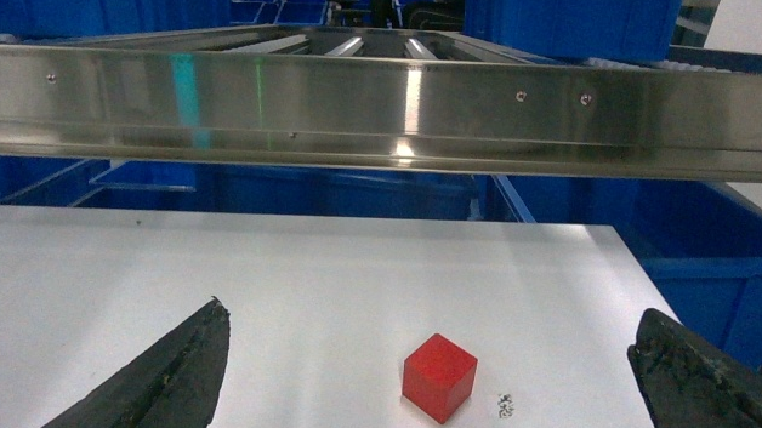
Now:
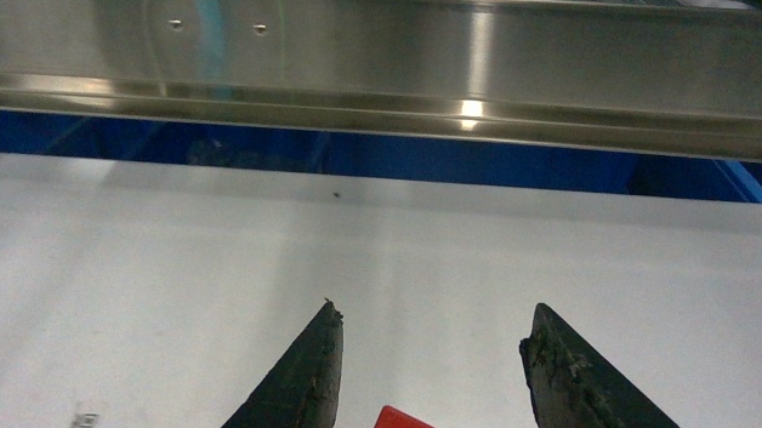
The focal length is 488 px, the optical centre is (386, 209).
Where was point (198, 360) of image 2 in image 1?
out of view
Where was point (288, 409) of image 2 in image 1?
on the gripper
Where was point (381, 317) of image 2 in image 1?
[136, 303]
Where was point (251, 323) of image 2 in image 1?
[19, 310]
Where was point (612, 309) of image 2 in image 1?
[338, 294]
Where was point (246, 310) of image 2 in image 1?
[19, 302]
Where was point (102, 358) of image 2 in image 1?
out of view
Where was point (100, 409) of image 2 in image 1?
out of view
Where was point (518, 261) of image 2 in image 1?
[274, 263]
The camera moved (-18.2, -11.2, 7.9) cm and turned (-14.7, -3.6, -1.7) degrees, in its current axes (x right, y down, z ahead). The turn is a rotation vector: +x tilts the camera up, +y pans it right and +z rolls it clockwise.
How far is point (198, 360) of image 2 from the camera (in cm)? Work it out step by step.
In image 1: out of view, so can't triangulate
Depth ≈ 32.4 cm
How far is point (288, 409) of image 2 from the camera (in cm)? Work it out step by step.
In image 1: it moves with the camera, so can't triangulate
Depth ≈ 7.0 cm
